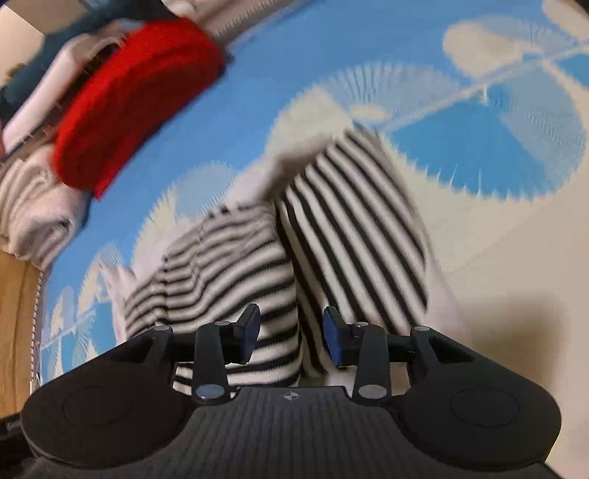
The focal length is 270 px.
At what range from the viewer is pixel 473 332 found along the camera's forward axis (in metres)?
0.157

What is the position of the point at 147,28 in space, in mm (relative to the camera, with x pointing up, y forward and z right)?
(600, 505, -401)

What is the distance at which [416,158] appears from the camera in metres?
0.240

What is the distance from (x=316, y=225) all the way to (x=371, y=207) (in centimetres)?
5.4

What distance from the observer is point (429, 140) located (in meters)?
0.241

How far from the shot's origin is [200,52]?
0.503m

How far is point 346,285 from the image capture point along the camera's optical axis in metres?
0.220

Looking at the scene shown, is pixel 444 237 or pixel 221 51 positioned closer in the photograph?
pixel 444 237

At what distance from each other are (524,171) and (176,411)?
0.287 metres

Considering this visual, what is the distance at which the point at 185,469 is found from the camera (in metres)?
0.033

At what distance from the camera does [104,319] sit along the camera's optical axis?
0.419 m

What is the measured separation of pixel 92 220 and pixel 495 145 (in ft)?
3.030

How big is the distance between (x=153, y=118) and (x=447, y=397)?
0.760 meters

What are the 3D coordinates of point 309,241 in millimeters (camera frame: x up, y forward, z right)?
(4, 253, 15)

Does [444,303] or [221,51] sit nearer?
[444,303]

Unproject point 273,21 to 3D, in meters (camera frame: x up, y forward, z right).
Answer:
(0.650, 0.603, -0.056)

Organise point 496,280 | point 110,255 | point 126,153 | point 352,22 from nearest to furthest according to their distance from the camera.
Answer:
point 496,280 → point 352,22 → point 110,255 → point 126,153

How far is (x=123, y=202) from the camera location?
1.840 ft

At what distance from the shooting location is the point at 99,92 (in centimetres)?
44.9

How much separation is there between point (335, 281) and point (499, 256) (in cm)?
13.7

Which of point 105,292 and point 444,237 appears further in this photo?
point 105,292

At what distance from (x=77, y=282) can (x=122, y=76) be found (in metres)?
0.532

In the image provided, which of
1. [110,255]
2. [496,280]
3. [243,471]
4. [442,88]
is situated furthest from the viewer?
[110,255]
